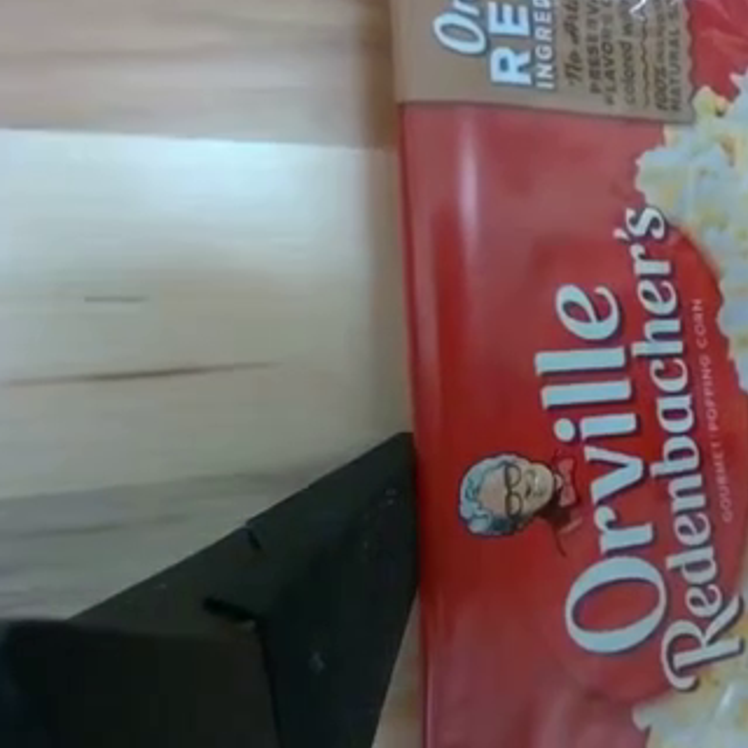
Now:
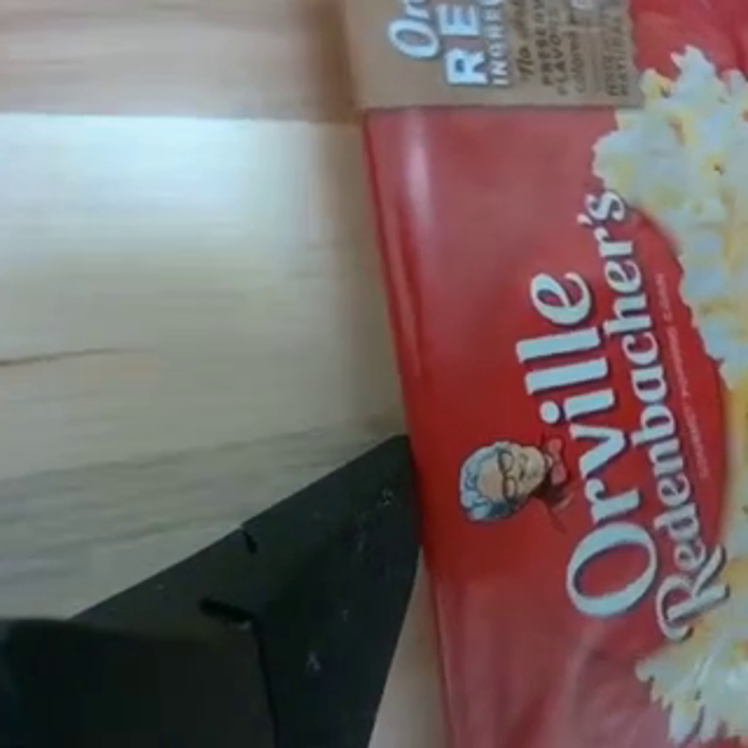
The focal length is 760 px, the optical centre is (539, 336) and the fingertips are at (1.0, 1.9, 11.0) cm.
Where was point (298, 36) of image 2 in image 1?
[359, 61]
